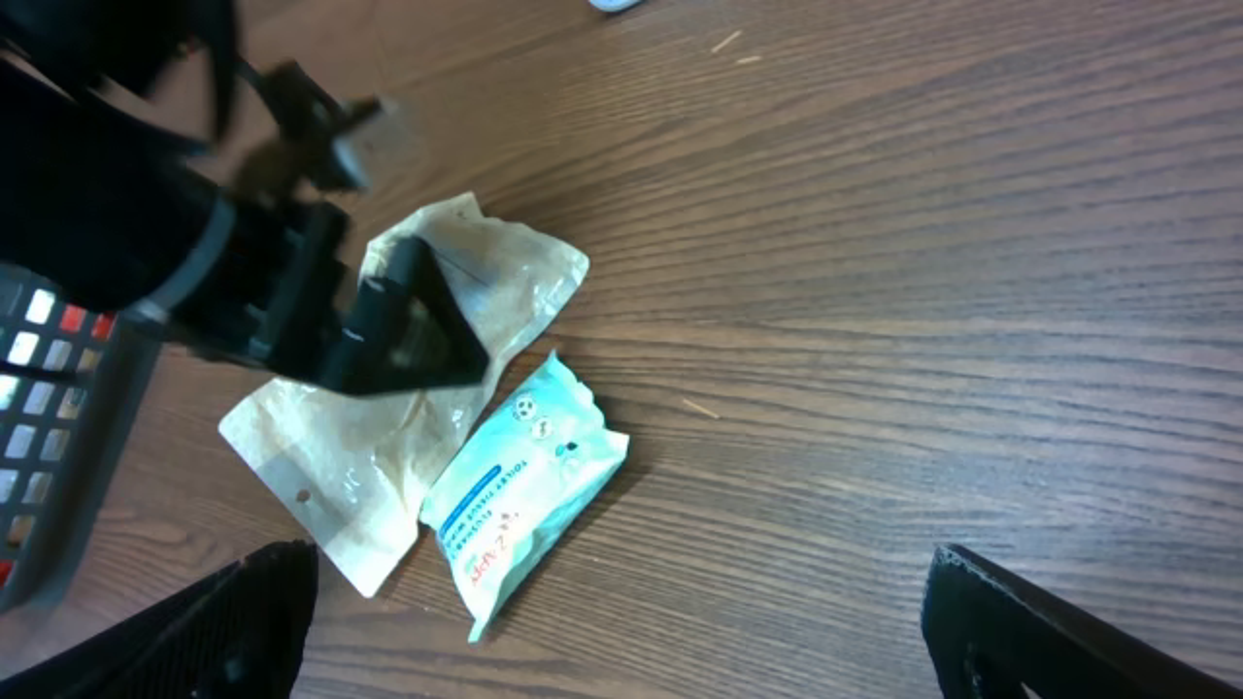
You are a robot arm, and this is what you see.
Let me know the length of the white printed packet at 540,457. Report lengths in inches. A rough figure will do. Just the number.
4

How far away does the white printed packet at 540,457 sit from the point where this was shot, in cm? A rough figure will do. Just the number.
30

